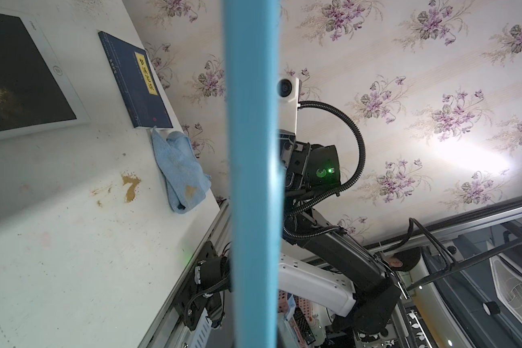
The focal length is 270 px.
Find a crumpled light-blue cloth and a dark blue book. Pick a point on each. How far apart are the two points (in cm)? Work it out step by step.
Crumpled light-blue cloth: at (179, 170), depth: about 60.6 cm
Dark blue book: at (135, 83), depth: about 58.2 cm
Gap in the image plane: about 19.5 cm
Depth gap = 60.6 - 58.2 = 2.4 cm
Straight-line distance = sqrt(gap in the image plane^2 + depth gap^2) = sqrt(19.5^2 + 2.4^2) = 19.6 cm
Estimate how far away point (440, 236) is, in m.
0.789
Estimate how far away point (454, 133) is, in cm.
73.9
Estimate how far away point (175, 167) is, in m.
0.601
